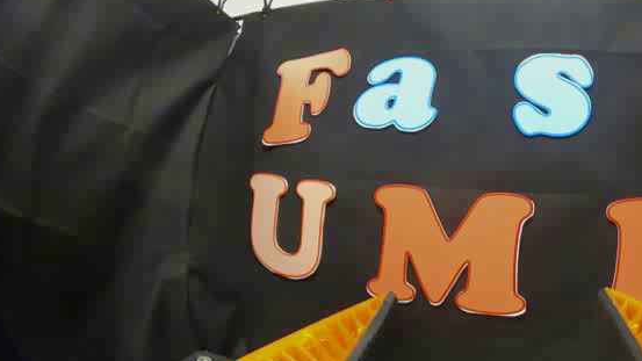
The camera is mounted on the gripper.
Check: point (528, 161) nearer than 60 centimeters to camera?
Answer: no
Of point (560, 76) and point (190, 26), which one is farther from the camera?
Answer: point (190, 26)
Where along the depth axis is point (259, 284), counting from the camera?
Answer: 107.5 centimeters
Check which of point (628, 194) and point (272, 147) is farther from the camera.
Answer: point (272, 147)
Between point (560, 76) and point (528, 161), how far is it?
Answer: 25.2 centimeters
Please determine how far apart point (259, 284) and point (502, 214) are.
Answer: 71.7 centimeters
In this image, is point (502, 214) over 32 centimeters away from the camera?
Answer: yes
